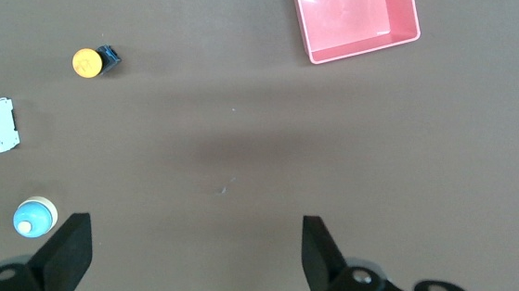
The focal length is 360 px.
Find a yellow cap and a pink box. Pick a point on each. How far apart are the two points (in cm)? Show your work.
Yellow cap: at (86, 59), depth ≈ 47.3 cm
Pink box: at (356, 9), depth ≈ 52.2 cm
Difference in the image plane ≈ 38.3 cm
Depth difference = 52.2 - 47.3 = 4.9 cm
Distance = sqrt(difference in the image plane^2 + depth difference^2) = sqrt(38.3^2 + 4.9^2) = 38.6 cm
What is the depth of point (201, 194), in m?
0.58
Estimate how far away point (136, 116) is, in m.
0.56
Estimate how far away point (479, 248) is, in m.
0.58
